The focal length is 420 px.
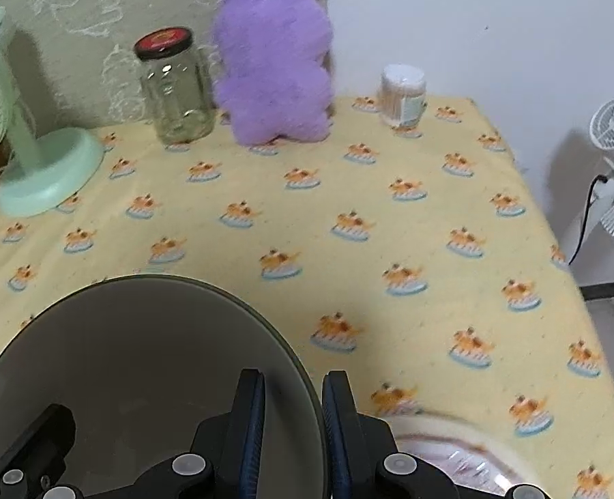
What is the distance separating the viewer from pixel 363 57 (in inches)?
20.95

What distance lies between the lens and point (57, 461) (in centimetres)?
10.7

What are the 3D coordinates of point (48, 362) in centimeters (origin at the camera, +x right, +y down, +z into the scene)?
(-9.6, 4.1, 13.1)

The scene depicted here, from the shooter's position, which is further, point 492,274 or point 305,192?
point 305,192

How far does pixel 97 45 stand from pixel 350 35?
0.339 metres

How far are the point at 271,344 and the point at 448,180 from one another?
392 mm

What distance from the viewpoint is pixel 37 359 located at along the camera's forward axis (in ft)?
0.420

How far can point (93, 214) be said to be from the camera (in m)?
0.442

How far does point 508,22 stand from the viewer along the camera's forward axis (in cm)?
48.6

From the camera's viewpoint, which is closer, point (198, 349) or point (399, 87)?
point (198, 349)

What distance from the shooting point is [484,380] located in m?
0.306

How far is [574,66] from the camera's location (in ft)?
1.753

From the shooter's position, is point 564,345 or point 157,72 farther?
point 157,72

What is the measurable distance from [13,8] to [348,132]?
1.616 feet

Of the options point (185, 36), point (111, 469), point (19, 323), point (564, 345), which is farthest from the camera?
point (185, 36)

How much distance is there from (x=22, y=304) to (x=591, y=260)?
1.254 metres

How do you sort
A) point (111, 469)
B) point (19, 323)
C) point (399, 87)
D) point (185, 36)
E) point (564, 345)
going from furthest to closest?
point (399, 87) → point (185, 36) → point (19, 323) → point (564, 345) → point (111, 469)

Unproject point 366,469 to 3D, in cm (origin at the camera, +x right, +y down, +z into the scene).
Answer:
(1.2, 4.4, 7.6)

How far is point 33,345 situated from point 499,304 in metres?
0.354

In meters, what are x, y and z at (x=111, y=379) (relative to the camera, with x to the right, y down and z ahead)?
(-0.074, 0.049, 0.142)

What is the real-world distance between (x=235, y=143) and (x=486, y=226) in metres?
0.310

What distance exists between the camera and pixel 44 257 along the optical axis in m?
0.404

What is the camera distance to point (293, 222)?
16.45 inches
